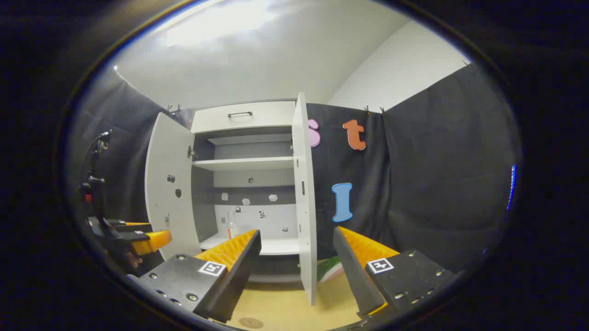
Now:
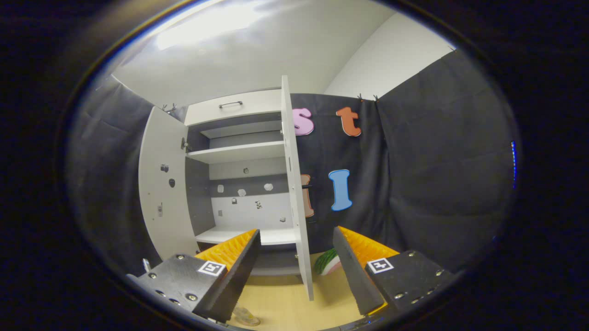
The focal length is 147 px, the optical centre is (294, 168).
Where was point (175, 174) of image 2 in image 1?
[181, 183]
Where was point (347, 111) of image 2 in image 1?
[354, 123]
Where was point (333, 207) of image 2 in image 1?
[334, 218]
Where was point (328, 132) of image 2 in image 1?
[334, 145]
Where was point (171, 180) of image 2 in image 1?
[177, 190]
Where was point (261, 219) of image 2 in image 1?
[263, 228]
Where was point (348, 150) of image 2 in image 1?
[352, 164]
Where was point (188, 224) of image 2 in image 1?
[193, 233]
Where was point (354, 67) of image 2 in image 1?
[361, 77]
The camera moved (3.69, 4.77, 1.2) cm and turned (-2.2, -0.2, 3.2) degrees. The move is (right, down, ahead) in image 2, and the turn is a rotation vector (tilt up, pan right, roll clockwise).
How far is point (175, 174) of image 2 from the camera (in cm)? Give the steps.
Same point in image 1: (181, 183)
Lens distortion: too large to triangulate
Depth ≈ 44.1 cm
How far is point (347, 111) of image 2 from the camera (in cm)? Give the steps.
Same point in image 1: (354, 123)
Lens distortion: too large to triangulate
Depth ≈ 107.3 cm
